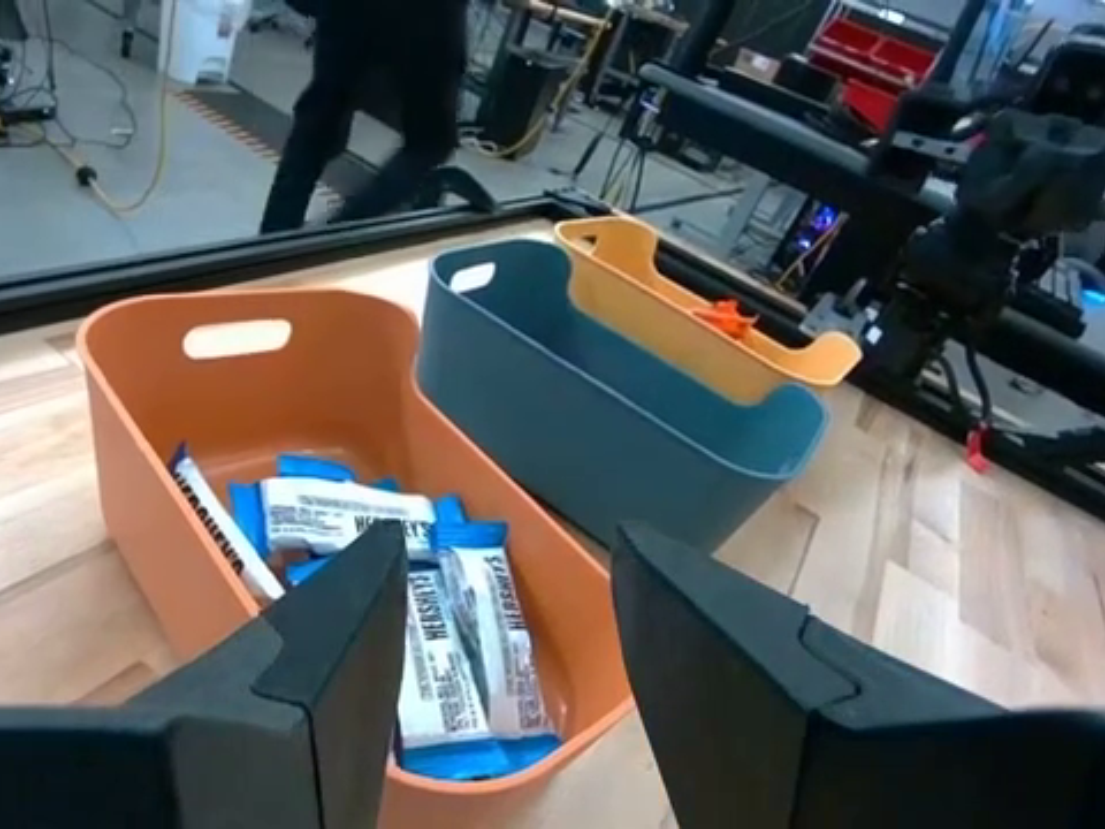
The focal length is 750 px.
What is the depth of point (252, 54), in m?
4.723
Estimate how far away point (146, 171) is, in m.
2.782
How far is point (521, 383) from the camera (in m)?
0.351
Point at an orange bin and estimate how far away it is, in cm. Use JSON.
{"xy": [307, 390], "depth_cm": 33.2}
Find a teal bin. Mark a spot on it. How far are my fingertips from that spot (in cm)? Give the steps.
Where the fingertips would meet: pixel (512, 552), depth ≈ 11.0 cm
Teal bin: pixel (613, 436), depth ≈ 33.1 cm
Ahead = object depth - fingertip depth = 33.1 - 11.0 = 22.1 cm
Right of the fingertips ≈ 6.5 cm
Down from the fingertips ≈ -1.3 cm
Straight-line distance = √(ahead² + right² + down²) = √(22.1² + 6.5² + (-1.3)²) = 23.1 cm
